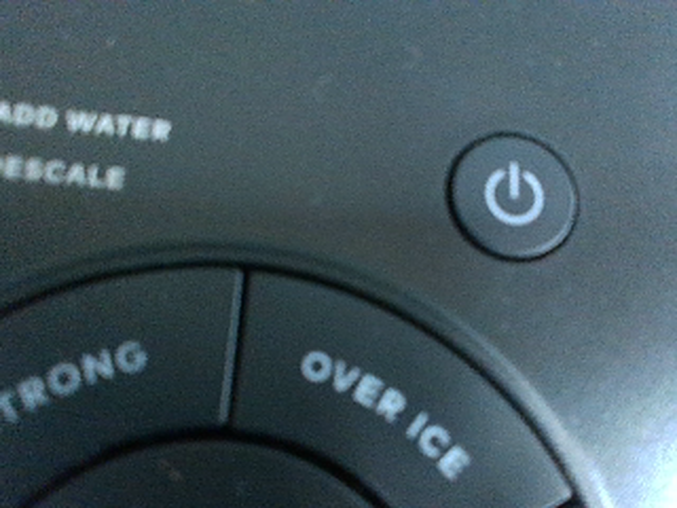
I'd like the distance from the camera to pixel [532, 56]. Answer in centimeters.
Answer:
6.4 cm or so.
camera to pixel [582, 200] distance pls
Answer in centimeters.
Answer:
6.1 cm or so.
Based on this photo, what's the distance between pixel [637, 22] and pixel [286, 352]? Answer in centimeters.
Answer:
My estimate is 4.9 cm.
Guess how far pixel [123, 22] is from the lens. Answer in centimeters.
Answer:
The depth is 5.9 cm.
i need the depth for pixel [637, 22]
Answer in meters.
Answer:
0.067 m.
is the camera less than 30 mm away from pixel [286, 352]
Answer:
Nope
